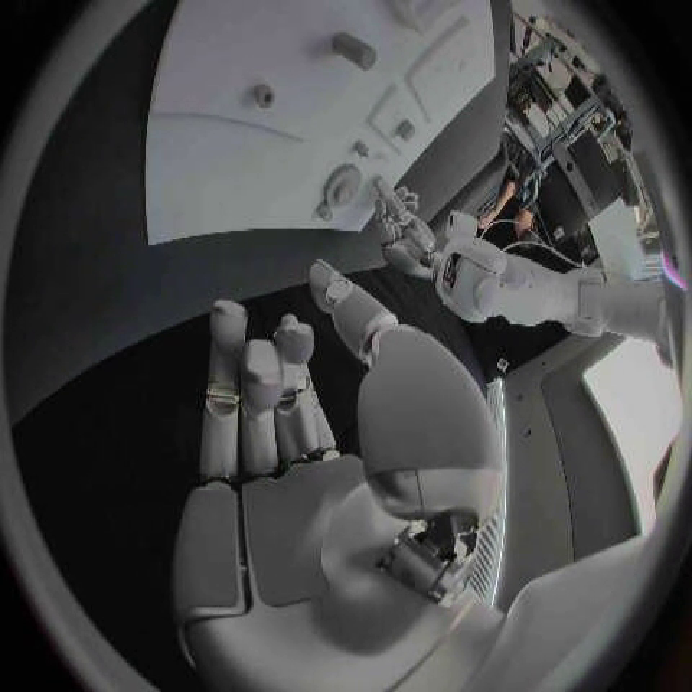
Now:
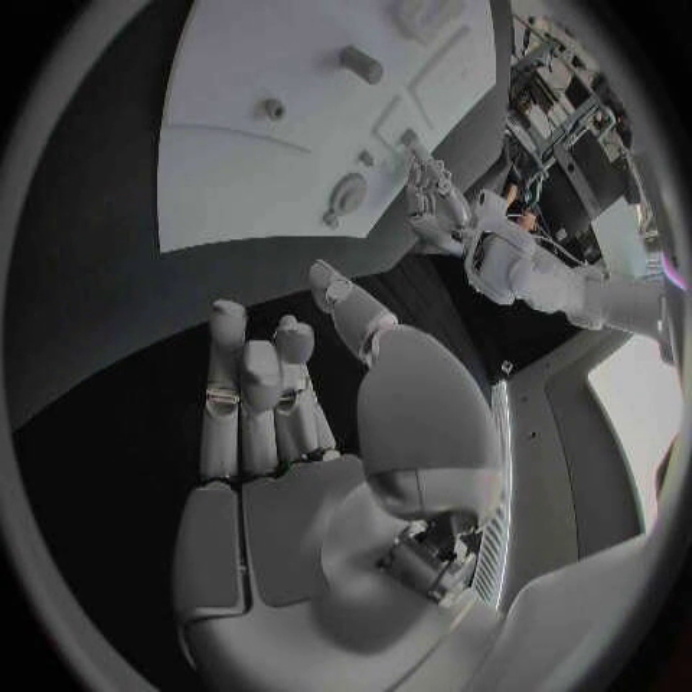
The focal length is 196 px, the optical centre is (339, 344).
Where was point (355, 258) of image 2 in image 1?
[350, 252]
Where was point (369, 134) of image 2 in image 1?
[364, 124]
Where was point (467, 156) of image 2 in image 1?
[465, 151]
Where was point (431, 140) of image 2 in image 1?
[428, 133]
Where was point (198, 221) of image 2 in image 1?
[187, 212]
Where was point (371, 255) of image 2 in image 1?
[366, 250]
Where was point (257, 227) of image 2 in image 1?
[248, 218]
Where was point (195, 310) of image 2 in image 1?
[188, 305]
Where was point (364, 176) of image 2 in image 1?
[358, 167]
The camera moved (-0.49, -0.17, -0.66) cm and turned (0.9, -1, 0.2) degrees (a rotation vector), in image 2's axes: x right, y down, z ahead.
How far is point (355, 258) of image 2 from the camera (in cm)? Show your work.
Match in image 1: (350, 252)
Lens distortion: too large to triangulate
Estimated depth: about 51.1 cm
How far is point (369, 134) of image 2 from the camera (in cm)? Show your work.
Match in image 1: (364, 124)
Lens distortion: too large to triangulate
Estimated depth: about 18.6 cm
